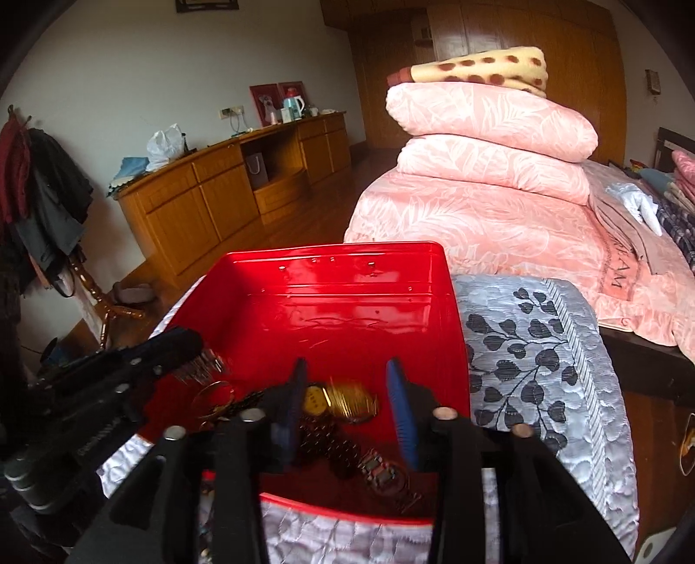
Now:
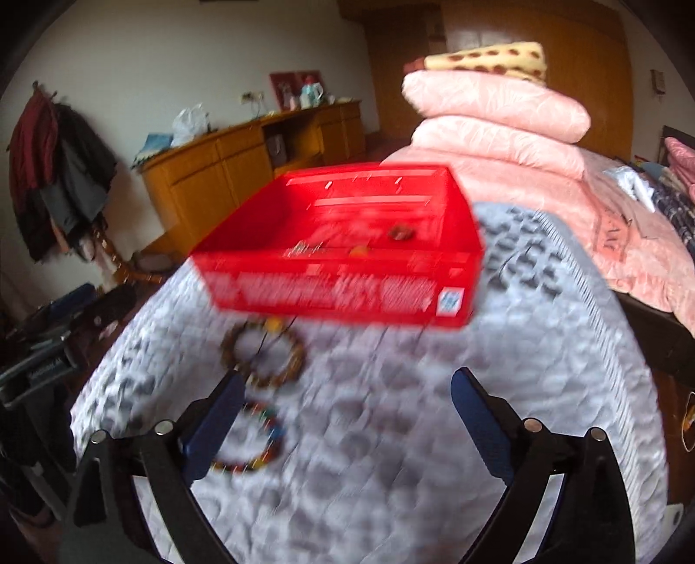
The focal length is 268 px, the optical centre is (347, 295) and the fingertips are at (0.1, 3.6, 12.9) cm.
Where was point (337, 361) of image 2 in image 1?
[286, 548]
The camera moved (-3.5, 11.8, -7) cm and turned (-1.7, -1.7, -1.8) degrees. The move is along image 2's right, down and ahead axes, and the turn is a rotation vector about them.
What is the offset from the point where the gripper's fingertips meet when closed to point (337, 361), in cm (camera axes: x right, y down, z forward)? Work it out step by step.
In image 1: (286, 548)
Lens distortion: too large to triangulate
Depth by eye ≈ 19.1 cm
Right of the camera = (x - centre x) × depth / focal length = (337 - 347) × 19.1 / 268 = -0.7 cm
Down from the camera = (y - centre y) × depth / focal length = (361 - 295) × 19.1 / 268 = 4.7 cm
From the fingertips = (right, down, depth) - fingertips = (-0.7, 4.7, 19.1) - (0.1, 3.6, 12.9) = (-0.8, 1.1, 6.2) cm
Would closing now pinch that exact spot? no
